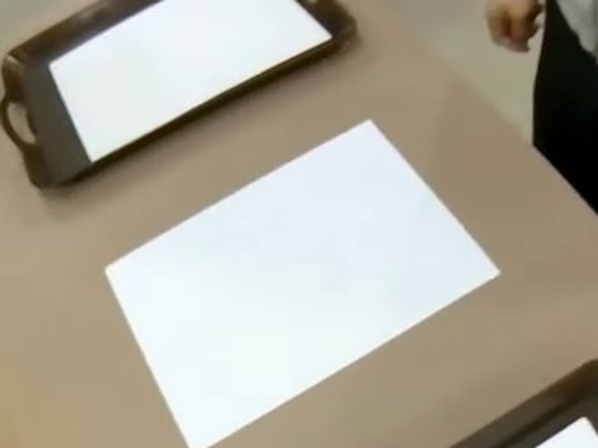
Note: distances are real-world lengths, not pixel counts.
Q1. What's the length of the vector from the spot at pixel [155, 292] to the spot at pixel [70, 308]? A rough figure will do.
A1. 8 centimetres

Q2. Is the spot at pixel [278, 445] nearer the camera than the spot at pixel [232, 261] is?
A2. yes

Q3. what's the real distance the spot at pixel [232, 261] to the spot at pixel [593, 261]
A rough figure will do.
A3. 28 centimetres

